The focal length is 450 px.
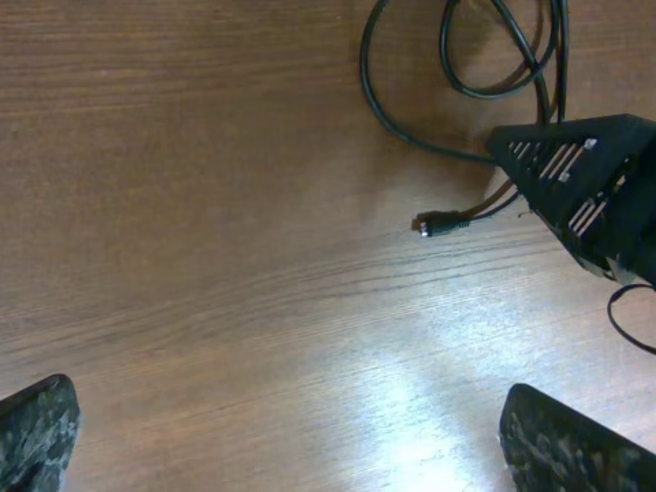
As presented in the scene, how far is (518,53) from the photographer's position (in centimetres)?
37.4

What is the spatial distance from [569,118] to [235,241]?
314 mm

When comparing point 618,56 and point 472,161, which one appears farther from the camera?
point 618,56

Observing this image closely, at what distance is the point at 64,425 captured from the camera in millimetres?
86

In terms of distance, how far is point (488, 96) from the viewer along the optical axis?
368mm

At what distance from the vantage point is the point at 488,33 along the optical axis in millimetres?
360

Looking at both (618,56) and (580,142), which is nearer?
(580,142)

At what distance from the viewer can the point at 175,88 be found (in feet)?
0.936

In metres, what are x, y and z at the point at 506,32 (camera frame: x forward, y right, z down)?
(0.365, 0.143, -0.172)

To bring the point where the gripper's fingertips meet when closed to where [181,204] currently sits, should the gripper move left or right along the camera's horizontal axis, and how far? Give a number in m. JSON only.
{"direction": "left", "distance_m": 0.095}

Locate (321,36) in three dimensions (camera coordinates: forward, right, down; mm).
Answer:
(313, -5, -148)

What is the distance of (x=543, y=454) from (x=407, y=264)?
0.967ft

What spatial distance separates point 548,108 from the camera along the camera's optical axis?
1.285 feet

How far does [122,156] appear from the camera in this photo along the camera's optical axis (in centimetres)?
28.2

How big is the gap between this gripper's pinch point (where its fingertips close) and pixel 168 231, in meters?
0.236

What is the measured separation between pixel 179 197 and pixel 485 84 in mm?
259

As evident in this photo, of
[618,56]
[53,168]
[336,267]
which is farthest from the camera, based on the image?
[618,56]

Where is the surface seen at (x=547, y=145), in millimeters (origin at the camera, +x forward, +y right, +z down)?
(266, 127, -59)

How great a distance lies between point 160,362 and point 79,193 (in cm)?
13.3

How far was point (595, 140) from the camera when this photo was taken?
0.804 feet

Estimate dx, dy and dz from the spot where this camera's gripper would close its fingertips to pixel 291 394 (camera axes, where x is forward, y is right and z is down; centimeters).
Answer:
(26.9, -2.3, 8.8)

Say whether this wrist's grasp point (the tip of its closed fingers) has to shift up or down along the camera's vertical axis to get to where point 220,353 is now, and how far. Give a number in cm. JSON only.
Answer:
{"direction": "down", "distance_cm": 4.8}

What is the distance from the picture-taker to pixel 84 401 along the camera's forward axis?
305 millimetres

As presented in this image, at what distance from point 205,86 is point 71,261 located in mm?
147

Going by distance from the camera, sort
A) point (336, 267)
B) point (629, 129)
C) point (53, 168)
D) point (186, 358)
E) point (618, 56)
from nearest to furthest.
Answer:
point (629, 129), point (53, 168), point (186, 358), point (336, 267), point (618, 56)

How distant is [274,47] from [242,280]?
0.548 feet
